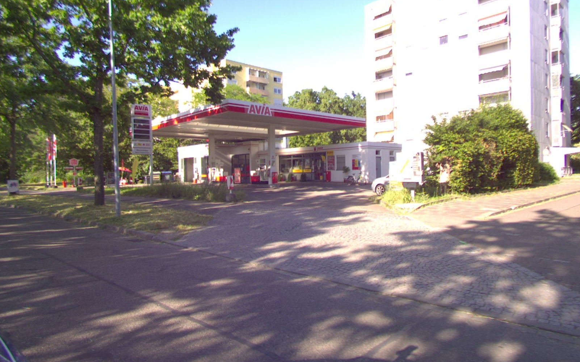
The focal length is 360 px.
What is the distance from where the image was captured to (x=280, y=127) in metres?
30.1

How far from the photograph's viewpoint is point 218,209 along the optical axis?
14554 mm

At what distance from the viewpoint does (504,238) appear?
7347mm

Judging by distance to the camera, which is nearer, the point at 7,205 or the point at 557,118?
the point at 7,205

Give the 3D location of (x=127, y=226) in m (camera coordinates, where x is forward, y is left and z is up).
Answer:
(10.70, 4.78, -1.30)

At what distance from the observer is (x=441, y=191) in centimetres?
1426

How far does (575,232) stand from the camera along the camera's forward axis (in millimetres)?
7541

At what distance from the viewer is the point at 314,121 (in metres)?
27.0

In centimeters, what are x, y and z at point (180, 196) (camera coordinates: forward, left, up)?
(2064, 622, -84)

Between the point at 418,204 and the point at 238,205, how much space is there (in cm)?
758

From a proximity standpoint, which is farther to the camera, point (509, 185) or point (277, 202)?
point (509, 185)

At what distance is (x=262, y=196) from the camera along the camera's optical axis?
19.4 meters

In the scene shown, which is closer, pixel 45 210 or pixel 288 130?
pixel 45 210

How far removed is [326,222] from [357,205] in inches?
169

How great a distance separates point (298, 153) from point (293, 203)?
18588 mm

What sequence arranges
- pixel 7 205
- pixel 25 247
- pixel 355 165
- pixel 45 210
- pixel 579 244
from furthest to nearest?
pixel 355 165 > pixel 7 205 > pixel 45 210 > pixel 25 247 > pixel 579 244

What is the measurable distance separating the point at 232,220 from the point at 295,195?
28.6ft

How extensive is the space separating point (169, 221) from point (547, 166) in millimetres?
25819

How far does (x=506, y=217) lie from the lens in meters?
9.89

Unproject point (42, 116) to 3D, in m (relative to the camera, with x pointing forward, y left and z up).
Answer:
(24.02, 16.41, 4.20)

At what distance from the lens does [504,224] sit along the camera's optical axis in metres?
8.68

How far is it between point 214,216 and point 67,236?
14.7 ft

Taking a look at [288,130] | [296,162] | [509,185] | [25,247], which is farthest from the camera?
[296,162]
